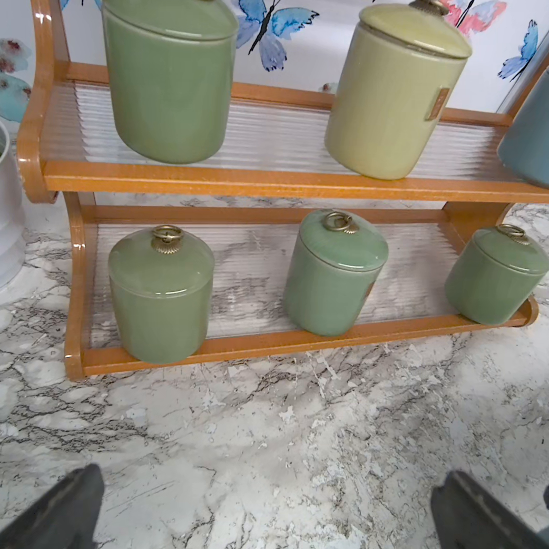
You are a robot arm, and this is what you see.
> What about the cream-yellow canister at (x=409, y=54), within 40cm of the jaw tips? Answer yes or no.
yes
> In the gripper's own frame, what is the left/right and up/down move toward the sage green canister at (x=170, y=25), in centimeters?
4.7cm left, 11.6cm up
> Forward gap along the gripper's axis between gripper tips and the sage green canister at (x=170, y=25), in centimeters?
approximately 15.2cm
